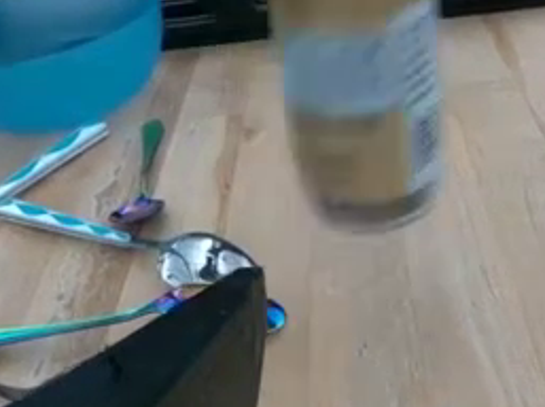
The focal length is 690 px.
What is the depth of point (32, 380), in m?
0.29
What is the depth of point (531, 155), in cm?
39.3
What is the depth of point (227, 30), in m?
0.56
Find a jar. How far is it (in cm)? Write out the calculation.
Position in the image: (363, 58)
Endpoints: (284, 73), (438, 55)
Size in the image = √((438 - 284)² + (73 - 55)²) = 155 px
Actual size ≈ 5.6 cm
Distance = focal length · actual size / size in the image = 690 · 5.6 / 155 = 24.9 cm
